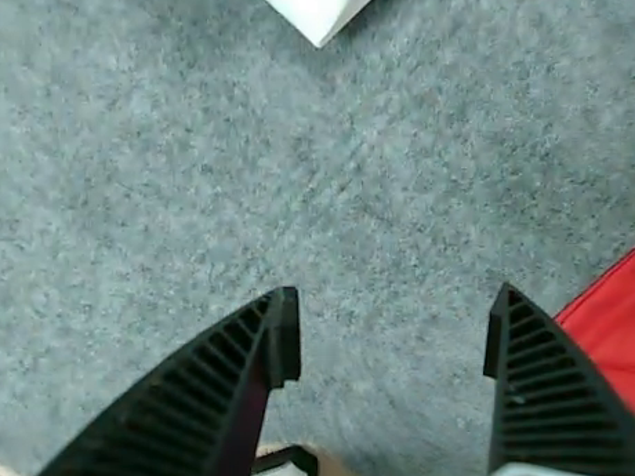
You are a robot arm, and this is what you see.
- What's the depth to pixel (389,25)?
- The camera is 212mm from pixel (389,25).
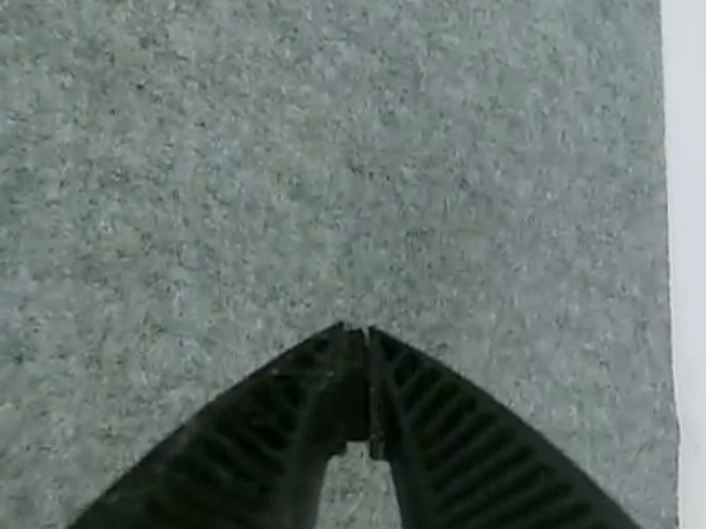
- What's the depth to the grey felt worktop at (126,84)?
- The camera is 279mm from the grey felt worktop at (126,84).
